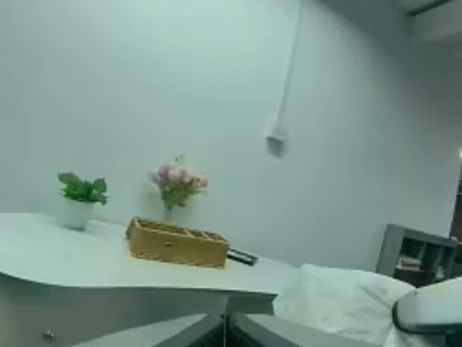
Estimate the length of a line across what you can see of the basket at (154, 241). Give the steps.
True size ≈ 32.9 cm
Edges: (128, 235), (225, 255)
Size in the image = √((225 - 128)² + (255 - 235)²) = 99 px
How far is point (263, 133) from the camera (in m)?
1.400
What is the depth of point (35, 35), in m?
0.964
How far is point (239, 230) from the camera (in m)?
1.377
